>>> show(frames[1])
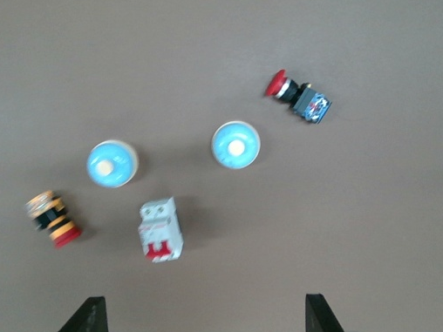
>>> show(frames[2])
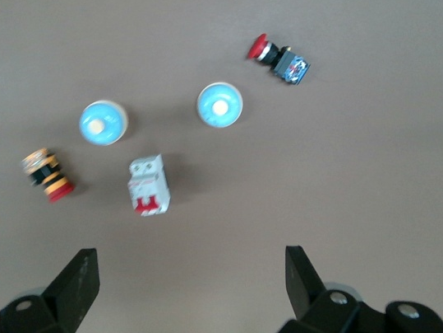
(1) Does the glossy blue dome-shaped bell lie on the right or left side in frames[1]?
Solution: left
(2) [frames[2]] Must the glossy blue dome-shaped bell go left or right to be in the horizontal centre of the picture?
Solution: right
